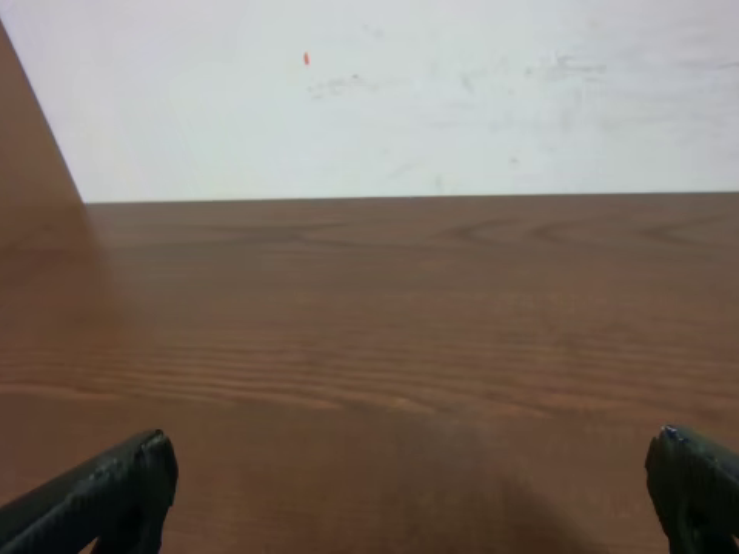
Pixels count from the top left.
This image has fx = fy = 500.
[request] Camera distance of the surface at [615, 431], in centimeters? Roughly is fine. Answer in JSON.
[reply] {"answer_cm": 28}
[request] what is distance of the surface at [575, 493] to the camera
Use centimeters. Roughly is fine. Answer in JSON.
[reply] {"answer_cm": 25}
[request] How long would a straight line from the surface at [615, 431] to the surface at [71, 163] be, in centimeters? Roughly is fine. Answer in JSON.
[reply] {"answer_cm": 68}
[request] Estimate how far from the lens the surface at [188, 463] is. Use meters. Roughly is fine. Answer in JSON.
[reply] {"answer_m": 0.31}
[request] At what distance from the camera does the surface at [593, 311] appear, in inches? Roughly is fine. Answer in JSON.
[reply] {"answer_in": 15}
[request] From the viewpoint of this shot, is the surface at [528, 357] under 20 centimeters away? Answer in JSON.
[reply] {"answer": false}
